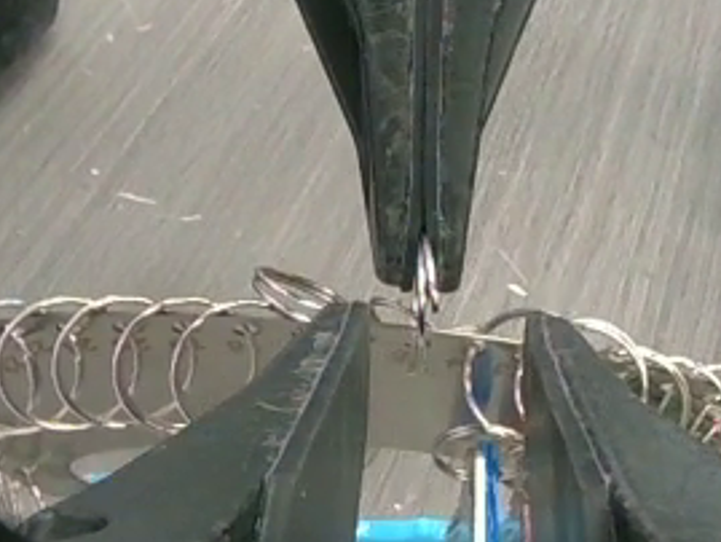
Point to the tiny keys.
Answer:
(483, 532)

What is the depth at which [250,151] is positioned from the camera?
1.610ft

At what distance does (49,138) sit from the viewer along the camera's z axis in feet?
1.605

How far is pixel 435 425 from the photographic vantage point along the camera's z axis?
178mm

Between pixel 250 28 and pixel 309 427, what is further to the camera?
pixel 250 28

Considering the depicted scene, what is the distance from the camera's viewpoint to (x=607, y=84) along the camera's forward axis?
0.528m

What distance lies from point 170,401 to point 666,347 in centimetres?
30.4

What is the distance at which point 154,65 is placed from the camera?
0.519 meters

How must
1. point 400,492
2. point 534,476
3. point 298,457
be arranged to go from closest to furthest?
point 298,457 < point 534,476 < point 400,492

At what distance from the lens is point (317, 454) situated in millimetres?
103

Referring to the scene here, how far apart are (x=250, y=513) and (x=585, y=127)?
45.5 centimetres

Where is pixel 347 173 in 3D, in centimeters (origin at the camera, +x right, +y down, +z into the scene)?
(-0.6, -4.5, 48.6)

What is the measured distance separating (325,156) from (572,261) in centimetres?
12.4

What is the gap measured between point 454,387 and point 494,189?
0.318m

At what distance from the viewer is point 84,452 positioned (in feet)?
0.624

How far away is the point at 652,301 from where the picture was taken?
45.1 cm

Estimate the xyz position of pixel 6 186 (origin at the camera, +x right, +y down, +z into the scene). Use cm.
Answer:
(-15.4, -3.7, 47.3)

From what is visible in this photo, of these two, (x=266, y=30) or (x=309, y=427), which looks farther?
(x=266, y=30)
